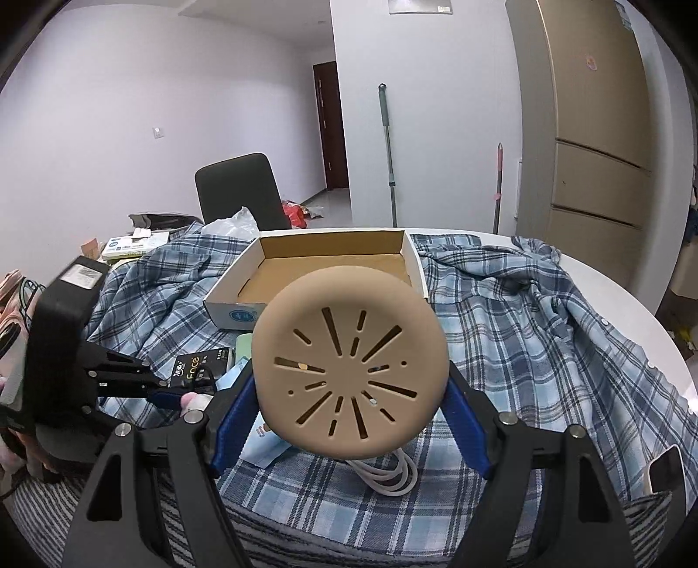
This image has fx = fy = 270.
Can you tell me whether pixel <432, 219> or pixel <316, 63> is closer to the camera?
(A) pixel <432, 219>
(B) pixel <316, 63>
A
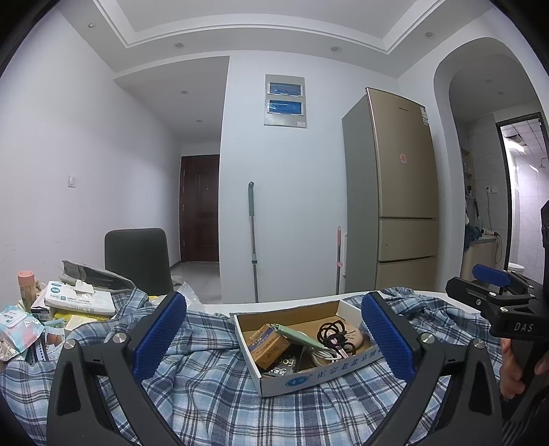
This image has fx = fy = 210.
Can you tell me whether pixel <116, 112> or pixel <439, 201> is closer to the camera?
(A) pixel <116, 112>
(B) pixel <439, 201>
B
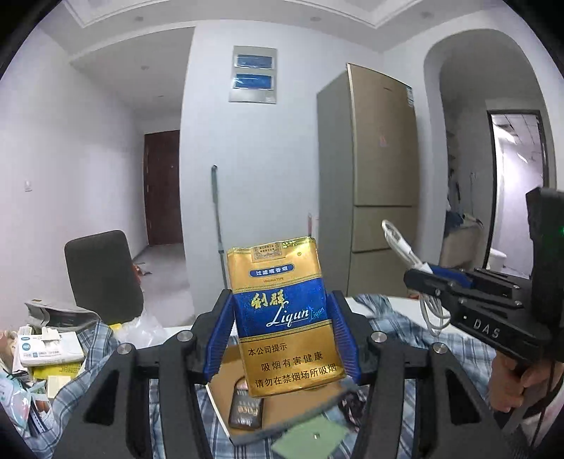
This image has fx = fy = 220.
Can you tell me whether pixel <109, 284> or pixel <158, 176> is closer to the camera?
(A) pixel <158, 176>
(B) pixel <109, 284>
B
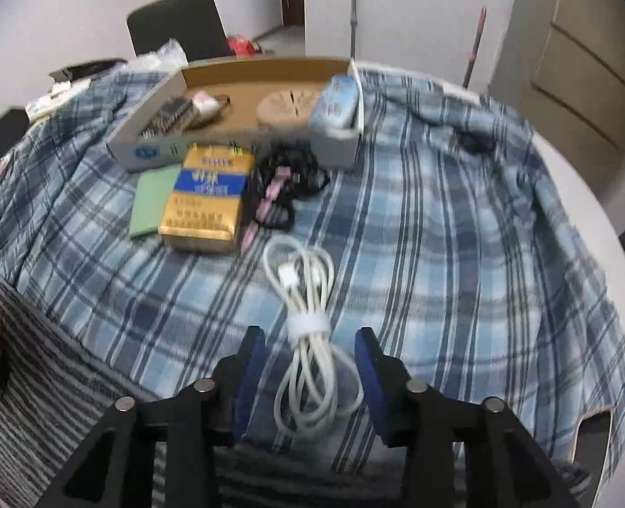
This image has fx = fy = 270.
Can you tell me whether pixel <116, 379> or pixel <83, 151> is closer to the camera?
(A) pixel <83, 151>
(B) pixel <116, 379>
B
